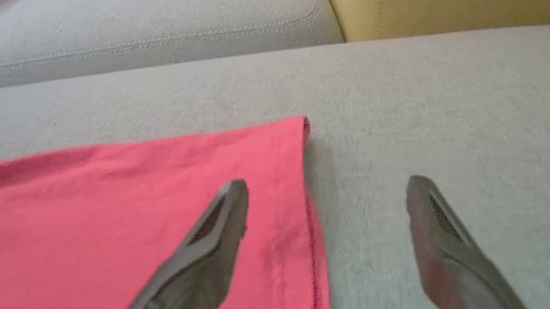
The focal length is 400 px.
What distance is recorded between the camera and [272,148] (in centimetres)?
21.1

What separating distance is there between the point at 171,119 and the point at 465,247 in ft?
0.76

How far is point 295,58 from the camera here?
347 mm

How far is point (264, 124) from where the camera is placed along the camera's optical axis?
25.6 cm

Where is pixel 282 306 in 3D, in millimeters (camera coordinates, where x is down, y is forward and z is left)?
(59, 153, -3)

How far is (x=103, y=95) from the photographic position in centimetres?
33.1

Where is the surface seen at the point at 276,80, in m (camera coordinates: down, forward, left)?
(-0.057, 0.308, -0.001)

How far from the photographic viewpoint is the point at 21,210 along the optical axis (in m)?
0.21

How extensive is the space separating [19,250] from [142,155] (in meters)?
0.07

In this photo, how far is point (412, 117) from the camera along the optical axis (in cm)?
24.1

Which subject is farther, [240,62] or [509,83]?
[240,62]

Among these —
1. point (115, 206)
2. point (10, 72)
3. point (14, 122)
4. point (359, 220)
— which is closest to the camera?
point (359, 220)

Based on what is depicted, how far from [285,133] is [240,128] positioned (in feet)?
0.16

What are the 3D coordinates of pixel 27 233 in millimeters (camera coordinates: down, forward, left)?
(37, 198, 115)

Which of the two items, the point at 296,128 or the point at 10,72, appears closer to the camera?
the point at 296,128

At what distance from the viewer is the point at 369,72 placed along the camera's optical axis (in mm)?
301

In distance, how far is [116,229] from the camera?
0.632 feet

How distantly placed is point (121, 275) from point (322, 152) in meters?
0.12

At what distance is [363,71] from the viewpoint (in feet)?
1.00

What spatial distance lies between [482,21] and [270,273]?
1.489ft

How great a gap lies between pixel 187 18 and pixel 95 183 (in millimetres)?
388

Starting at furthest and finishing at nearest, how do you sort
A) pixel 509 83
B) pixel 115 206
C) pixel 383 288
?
pixel 509 83
pixel 115 206
pixel 383 288
